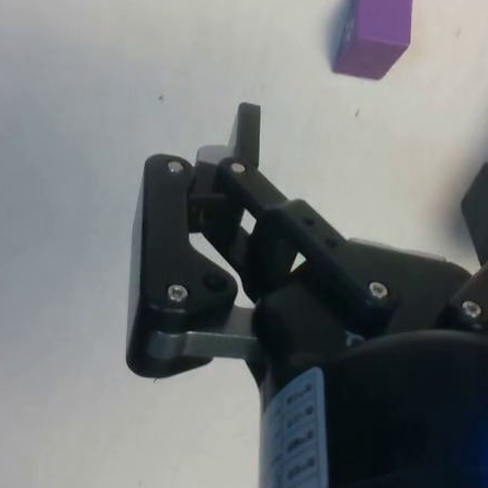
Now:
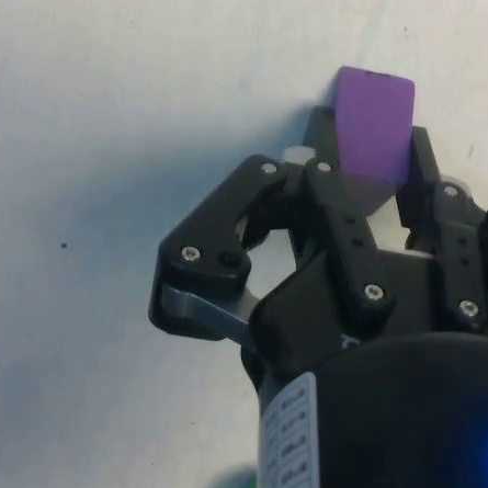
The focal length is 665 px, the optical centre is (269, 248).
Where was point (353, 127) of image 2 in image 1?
[373, 8]
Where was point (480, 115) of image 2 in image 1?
[465, 6]
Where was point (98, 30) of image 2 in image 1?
out of view
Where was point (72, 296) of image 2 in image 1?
[164, 140]
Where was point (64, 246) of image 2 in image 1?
[161, 99]
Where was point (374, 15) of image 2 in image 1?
out of view
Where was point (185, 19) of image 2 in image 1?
out of view
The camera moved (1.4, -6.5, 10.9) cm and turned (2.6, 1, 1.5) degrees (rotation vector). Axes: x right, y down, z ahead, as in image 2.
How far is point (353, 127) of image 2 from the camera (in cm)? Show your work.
In image 1: (373, 8)
Lens distortion: small
Corrected for the turn = (373, 8) rotated by (-2.6, -1, -1.5) degrees = (354, 40)
Disparity in y = 40 - 127 = -87 px
Pixels from centre = 40 - 248 = -208 px
Depth = (focal length * move down - pixels from centre * move ahead) / disparity = (665 * (-6.5) - (-208) * 10.9) / (-87) = (-4322.5 - (-2267.2)) / (-87) = -2055.3 / (-87) = 23.6 cm
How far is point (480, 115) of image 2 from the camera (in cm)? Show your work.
In image 1: (465, 6)
Lens distortion: small
Corrected for the turn = (465, 6) rotated by (-2.6, -1, -1.5) degrees = (444, 36)
Disparity in y = 36 - 115 = -79 px
Pixels from centre = 36 - 248 = -212 px
Depth = (focal length * move down - pixels from centre * move ahead) / disparity = (665 * (-6.5) - (-212) * 10.9) / (-79) = (-4322.5 - (-2310.8)) / (-79) = -2011.7 / (-79) = 25.5 cm
